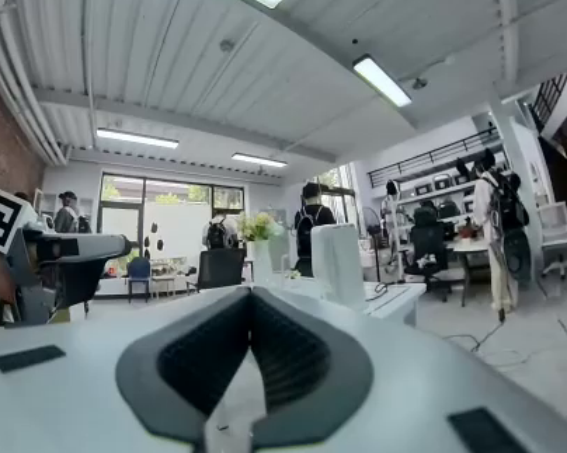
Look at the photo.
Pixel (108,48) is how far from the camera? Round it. 1.1 m
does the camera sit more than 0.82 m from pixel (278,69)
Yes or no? yes
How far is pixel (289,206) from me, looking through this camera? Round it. 5.7 m
